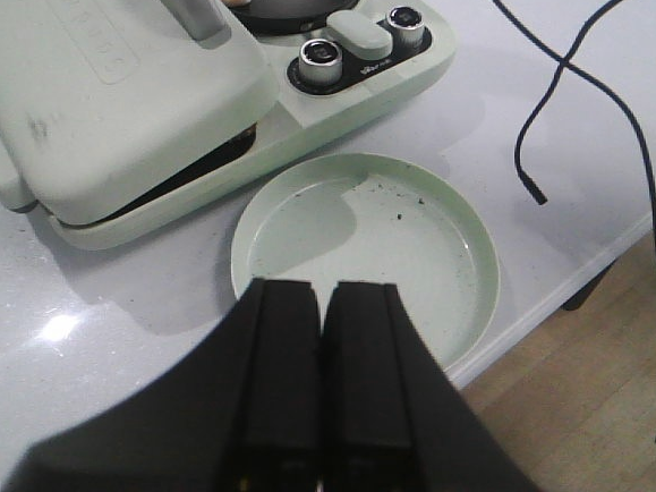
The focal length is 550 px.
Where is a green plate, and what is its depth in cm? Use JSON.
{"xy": [344, 217], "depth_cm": 42.0}
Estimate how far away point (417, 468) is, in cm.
6.7
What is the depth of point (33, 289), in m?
0.379
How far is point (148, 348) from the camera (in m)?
0.360
